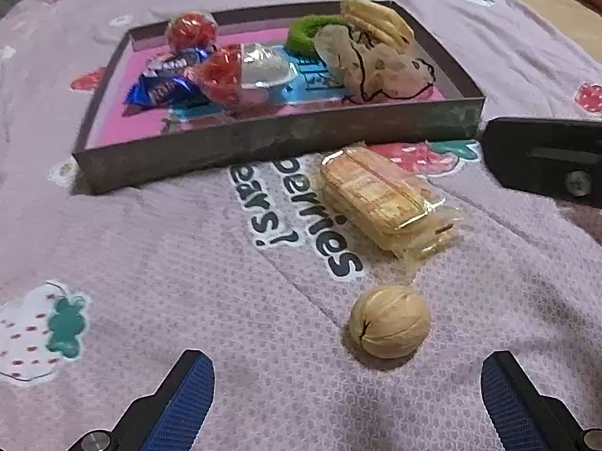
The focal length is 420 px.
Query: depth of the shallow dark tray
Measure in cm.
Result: The camera sees the shallow dark tray at a depth of 27.2 centimeters.
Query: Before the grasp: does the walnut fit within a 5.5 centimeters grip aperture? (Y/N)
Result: Y
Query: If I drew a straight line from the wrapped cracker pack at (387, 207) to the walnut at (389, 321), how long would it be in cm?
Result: The segment joining the wrapped cracker pack and the walnut has a length of 6.5 centimeters.
